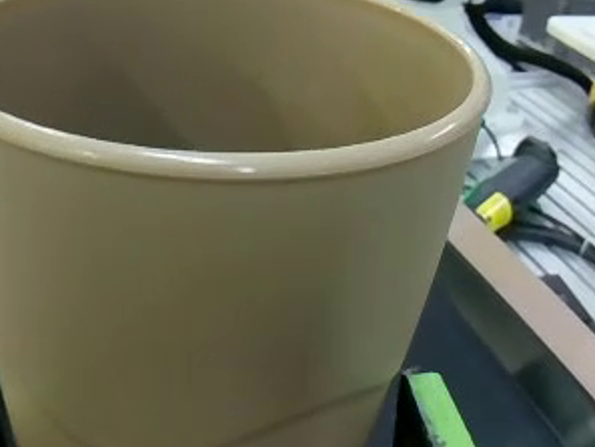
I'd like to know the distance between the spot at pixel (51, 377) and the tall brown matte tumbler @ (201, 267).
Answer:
About 3.4 cm.
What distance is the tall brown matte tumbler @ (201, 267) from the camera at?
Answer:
Maybe 8.0 cm.
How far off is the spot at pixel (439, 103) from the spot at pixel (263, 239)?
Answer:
I get 5.3 cm.
